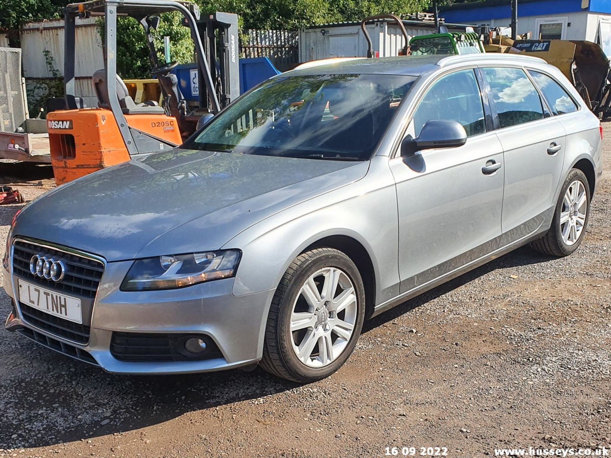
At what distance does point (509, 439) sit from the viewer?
2943 mm

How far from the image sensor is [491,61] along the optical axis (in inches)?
190

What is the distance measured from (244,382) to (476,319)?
5.65ft

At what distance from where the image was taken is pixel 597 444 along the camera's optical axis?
9.45 feet

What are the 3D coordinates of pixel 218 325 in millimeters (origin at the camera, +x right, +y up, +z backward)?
(-406, -450, -2979)

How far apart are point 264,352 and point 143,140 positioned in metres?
5.06

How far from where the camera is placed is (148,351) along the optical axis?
10.0ft

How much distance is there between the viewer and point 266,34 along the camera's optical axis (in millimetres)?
22594

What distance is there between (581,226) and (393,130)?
2.71m

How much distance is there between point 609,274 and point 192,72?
7814mm

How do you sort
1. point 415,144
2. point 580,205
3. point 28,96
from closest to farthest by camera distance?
1. point 415,144
2. point 580,205
3. point 28,96

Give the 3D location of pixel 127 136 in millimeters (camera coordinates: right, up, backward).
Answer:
(-2072, 1072, -7461)

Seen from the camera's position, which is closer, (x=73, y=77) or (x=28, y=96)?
(x=73, y=77)

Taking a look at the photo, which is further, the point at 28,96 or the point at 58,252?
the point at 28,96

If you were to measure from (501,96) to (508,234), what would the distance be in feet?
3.36

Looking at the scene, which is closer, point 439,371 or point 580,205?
point 439,371

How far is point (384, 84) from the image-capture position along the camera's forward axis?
425cm

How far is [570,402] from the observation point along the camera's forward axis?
10.7ft

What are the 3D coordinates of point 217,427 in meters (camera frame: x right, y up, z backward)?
(-0.42, -0.95, -3.07)

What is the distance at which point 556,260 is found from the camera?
18.3 ft

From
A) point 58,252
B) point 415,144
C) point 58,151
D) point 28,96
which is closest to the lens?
point 58,252

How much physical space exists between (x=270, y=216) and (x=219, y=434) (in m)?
1.06

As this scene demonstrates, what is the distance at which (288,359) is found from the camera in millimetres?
3240
